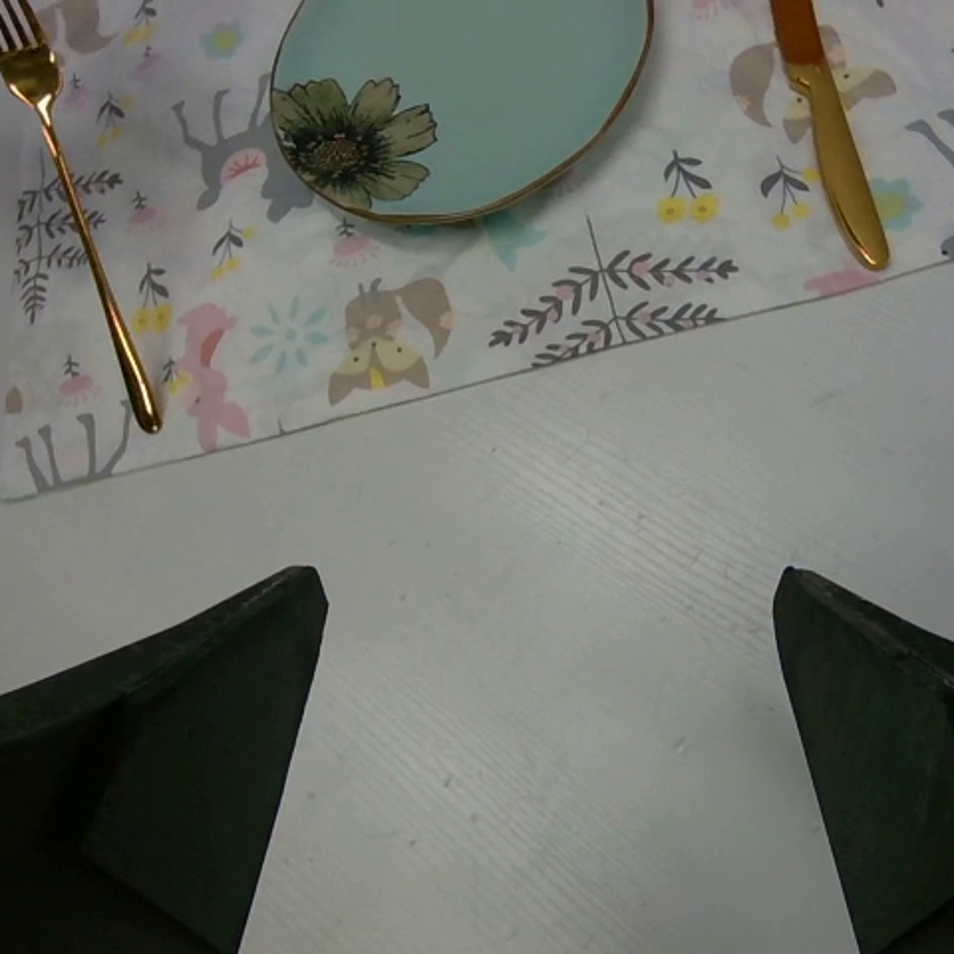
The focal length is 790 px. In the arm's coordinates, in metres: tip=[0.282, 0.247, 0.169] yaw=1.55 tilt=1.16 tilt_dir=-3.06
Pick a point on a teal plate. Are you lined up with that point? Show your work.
Teal plate: pixel (420, 110)
Spot straight below the gripper: (645, 649)
Error right in the image ≈ -0.104 m
Error up in the image ≈ 0.268 m
Image right, in the arm's axes = (cos(yaw), sin(yaw)) = (cos(1.55), sin(1.55)) = (0.021, 1.000)
Image up, in the arm's axes = (-sin(yaw), cos(yaw)) = (-1.000, 0.021)
Move = error right × image right + error up × image up = -0.104 × (0.021, 1.000) + 0.268 × (-1.000, 0.021) = (-0.270, -0.098) m
Goal = tip + move = (0.282, 0.247) + (-0.270, -0.098) = (0.012, 0.149) m
Length of the move = √((-0.270)² + (-0.098)²) = 0.287 m
Lined up (within 0.02 m)? 0.287 ≥ 0.02, so no
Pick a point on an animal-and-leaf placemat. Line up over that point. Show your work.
Animal-and-leaf placemat: pixel (287, 313)
Spot straight below the gripper: (645, 649)
Error right in the image ≈ -0.169 m
Error up in the image ≈ 0.164 m
Image right, in the arm's axes = (cos(yaw), sin(yaw)) = (cos(1.55), sin(1.55)) = (0.021, 1.000)
Image up, in the arm's axes = (-sin(yaw), cos(yaw)) = (-1.000, 0.021)
Move = error right × image right + error up × image up = -0.169 × (0.021, 1.000) + 0.164 × (-1.000, 0.021) = (-0.168, -0.166) m
Goal = tip + move = (0.282, 0.247) + (-0.168, -0.166) = (0.114, 0.081) m
Length of the move = √((-0.168)² + (-0.166)²) = 0.236 m
Lined up before moving (within 0.02 m)? 0.236 ≥ 0.02, so no
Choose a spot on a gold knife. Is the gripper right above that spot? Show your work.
Gold knife: pixel (799, 44)
Spot straight below the gripper: (645, 649)
Error right in the image ≈ 0.081 m
Error up in the image ≈ 0.269 m
Image right, in the arm's axes = (cos(yaw), sin(yaw)) = (cos(1.55), sin(1.55)) = (0.021, 1.000)
Image up, in the arm's axes = (-sin(yaw), cos(yaw)) = (-1.000, 0.021)
Move = error right × image right + error up × image up = 0.081 × (0.021, 1.000) + 0.269 × (-1.000, 0.021) = (-0.267, 0.087) m
Goal = tip + move = (0.282, 0.247) + (-0.267, 0.087) = (0.015, 0.334) m
Length of the move = √((-0.267)² + 0.087²) = 0.281 m
Lined up (within 0.02 m)? 0.281 ≥ 0.02, so no
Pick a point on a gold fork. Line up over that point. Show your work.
Gold fork: pixel (14, 30)
Spot straight below the gripper: (645, 649)
Error right in the image ≈ -0.303 m
Error up in the image ≈ 0.309 m
Image right, in the arm's axes = (cos(yaw), sin(yaw)) = (cos(1.55), sin(1.55)) = (0.021, 1.000)
Image up, in the arm's axes = (-sin(yaw), cos(yaw)) = (-1.000, 0.021)
Move = error right × image right + error up × image up = -0.303 × (0.021, 1.000) + 0.309 × (-1.000, 0.021) = (-0.315, -0.297) m
Goal = tip + move = (0.282, 0.247) + (-0.315, -0.297) = (-0.033, -0.050) m
Length of the move = √((-0.315)² + (-0.297)²) = 0.433 m
Lined up before moving (within 0.02 m)? 0.433 ≥ 0.02, so no
